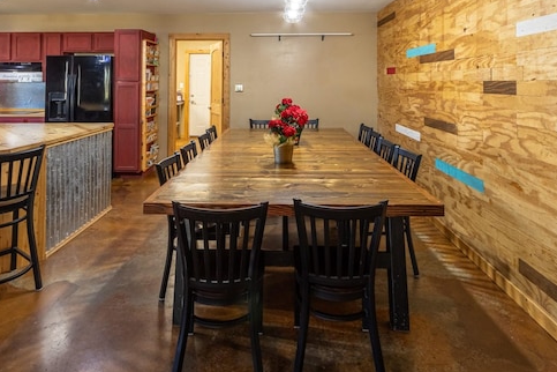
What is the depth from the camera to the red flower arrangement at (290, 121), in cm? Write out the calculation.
Edges: (295, 103), (275, 145)
True span across the view ≈ 32.6 cm
Span in the image = √((295 - 275)² + (145 - 103)²) = 47 px
Focal length ≈ 400 px
Depth = focal length × true span / span in the image = 400 × 32.6 / 47 = 277.4 cm
